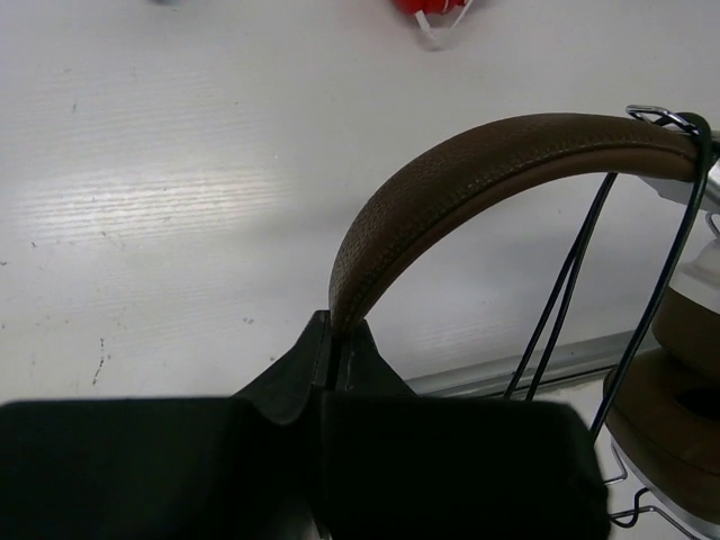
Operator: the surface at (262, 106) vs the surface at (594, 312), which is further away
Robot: the surface at (594, 312)
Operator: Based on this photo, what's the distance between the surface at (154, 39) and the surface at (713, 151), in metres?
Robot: 0.366 meters
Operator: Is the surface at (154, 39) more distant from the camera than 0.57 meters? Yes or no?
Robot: no
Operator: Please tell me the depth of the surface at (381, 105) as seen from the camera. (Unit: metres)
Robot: 0.379 meters
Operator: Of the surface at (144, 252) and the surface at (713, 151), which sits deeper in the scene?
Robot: the surface at (144, 252)
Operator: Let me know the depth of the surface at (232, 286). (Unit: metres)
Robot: 0.374 meters
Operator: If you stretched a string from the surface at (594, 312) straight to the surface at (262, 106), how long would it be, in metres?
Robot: 0.377 meters
